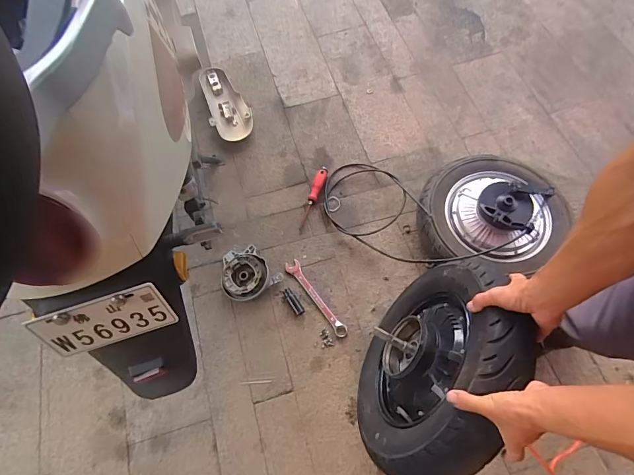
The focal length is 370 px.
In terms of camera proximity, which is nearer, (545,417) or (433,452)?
(545,417)

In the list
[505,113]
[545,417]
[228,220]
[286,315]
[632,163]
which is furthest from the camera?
[505,113]

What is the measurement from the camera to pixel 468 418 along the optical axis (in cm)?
50.6

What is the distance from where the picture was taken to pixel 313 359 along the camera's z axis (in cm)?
89.7

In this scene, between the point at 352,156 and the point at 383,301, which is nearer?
the point at 383,301

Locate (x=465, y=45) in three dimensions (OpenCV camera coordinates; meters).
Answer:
(0.509, -0.656, 1.273)

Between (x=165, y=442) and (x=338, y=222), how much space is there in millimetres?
671

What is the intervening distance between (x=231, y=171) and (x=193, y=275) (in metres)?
0.327

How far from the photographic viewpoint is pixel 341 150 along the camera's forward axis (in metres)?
1.130

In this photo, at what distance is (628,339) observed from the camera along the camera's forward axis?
19.69 inches

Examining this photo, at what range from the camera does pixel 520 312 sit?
1.756ft

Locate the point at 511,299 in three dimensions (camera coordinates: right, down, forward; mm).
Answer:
(281, 90, 538)

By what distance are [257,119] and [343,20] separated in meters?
0.505

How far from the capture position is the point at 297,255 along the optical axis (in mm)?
1004

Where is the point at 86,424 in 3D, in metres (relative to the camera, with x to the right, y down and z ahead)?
(-0.534, 0.433, 0.861)

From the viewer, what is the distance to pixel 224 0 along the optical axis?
4.519 ft

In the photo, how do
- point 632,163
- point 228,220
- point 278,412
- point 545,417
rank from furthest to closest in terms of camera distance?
1. point 228,220
2. point 278,412
3. point 545,417
4. point 632,163

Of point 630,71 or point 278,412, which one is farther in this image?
point 630,71

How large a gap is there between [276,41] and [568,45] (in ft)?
3.265

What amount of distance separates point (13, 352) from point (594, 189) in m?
1.212

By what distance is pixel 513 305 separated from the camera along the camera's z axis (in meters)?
0.539

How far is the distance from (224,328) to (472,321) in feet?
1.955

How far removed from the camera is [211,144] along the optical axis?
44.44 inches
